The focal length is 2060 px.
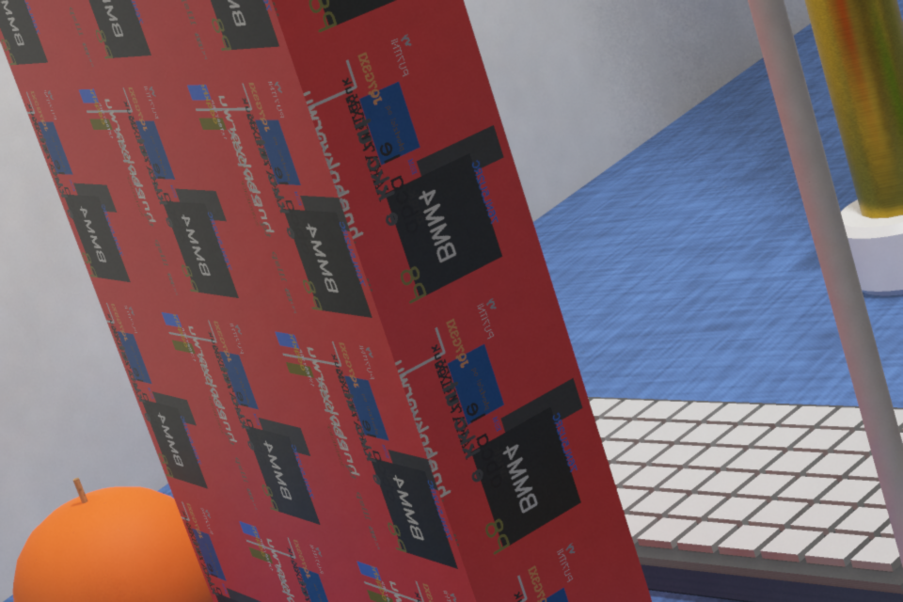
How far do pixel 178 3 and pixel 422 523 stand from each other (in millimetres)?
159

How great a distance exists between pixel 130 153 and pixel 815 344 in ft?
1.345

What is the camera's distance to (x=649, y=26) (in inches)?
55.79

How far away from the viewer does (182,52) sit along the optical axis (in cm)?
57.5

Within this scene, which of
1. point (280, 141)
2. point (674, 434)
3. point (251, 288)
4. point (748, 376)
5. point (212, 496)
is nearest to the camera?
point (280, 141)

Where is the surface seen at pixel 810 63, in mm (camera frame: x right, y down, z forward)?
(256, -170, 1469)

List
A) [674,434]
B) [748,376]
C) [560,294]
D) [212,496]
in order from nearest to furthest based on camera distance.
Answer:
[212,496] → [674,434] → [748,376] → [560,294]

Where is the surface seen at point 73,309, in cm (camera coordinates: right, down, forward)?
(-18.3, 0.4, 99.8)

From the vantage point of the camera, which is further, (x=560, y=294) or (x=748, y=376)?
(x=560, y=294)

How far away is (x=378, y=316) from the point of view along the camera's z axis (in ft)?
1.792

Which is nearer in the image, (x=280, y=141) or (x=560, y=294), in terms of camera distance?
(x=280, y=141)

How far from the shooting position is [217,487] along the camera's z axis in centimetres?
69.0

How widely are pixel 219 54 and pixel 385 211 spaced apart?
64 millimetres

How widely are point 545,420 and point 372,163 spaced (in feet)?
0.302

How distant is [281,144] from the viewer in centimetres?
55.0

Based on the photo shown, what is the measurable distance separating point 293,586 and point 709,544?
0.517 feet

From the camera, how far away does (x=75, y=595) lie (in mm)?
778

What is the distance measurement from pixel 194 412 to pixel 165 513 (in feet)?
0.438

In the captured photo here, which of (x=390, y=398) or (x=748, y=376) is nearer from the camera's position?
(x=390, y=398)

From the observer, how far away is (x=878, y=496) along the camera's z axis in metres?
0.730

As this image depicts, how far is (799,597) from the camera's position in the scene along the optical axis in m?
0.701

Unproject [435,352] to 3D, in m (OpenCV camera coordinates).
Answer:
(-0.004, 0.014, 0.557)

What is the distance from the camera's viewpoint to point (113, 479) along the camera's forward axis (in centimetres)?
101.0
